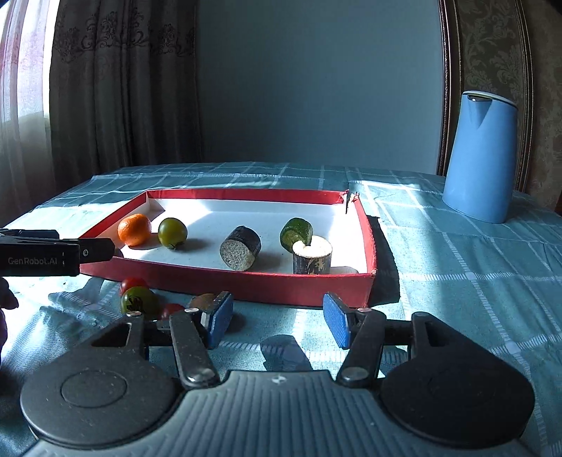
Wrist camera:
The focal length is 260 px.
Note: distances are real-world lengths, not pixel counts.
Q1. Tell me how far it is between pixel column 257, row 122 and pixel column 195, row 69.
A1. 50.3 centimetres

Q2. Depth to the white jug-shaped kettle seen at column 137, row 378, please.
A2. not in view

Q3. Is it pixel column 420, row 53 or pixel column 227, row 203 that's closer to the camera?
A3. pixel column 227, row 203

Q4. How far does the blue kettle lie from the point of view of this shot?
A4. 34.0 centimetres

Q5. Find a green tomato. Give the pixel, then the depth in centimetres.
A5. column 172, row 231, 27.2 centimetres

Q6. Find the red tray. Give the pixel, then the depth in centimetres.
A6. column 246, row 287, 20.0 centimetres

